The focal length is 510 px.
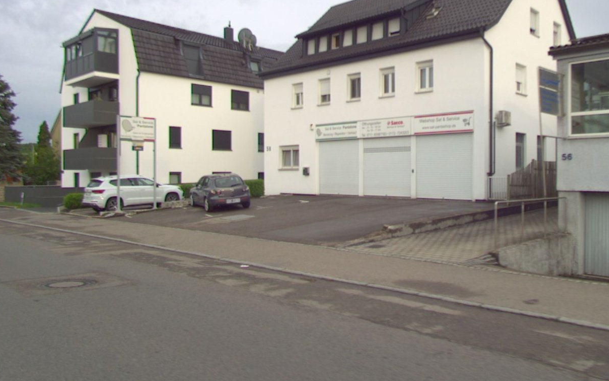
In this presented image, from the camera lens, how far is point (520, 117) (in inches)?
848

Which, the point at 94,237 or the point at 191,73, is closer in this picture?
the point at 94,237

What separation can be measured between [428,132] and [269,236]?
10.2m

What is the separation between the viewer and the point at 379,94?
23.4m

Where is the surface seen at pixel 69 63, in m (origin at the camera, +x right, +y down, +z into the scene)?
(-15.35, -8.20, 35.37)

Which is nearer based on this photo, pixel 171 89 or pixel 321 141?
pixel 321 141

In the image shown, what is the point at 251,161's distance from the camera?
1452 inches

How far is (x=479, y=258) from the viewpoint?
31.0ft

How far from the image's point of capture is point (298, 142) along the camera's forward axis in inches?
1087

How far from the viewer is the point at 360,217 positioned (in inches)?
653

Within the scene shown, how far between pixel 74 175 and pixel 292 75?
66.8 feet

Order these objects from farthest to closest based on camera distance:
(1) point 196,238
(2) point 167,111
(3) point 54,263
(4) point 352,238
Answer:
(2) point 167,111
(1) point 196,238
(4) point 352,238
(3) point 54,263

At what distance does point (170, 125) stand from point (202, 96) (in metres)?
3.00

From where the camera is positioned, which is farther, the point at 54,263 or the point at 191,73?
the point at 191,73

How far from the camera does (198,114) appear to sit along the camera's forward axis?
33994mm

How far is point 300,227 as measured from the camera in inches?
608

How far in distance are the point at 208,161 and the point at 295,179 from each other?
9.02m

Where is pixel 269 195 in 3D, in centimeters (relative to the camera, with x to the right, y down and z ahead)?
(-195, 24, 2957)

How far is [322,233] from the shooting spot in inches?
541

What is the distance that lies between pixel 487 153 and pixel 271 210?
8879mm

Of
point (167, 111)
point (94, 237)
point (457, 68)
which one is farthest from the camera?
point (167, 111)

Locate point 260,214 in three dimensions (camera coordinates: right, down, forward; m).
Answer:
(-1.56, 0.88, 19.22)

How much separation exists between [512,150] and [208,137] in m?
20.4
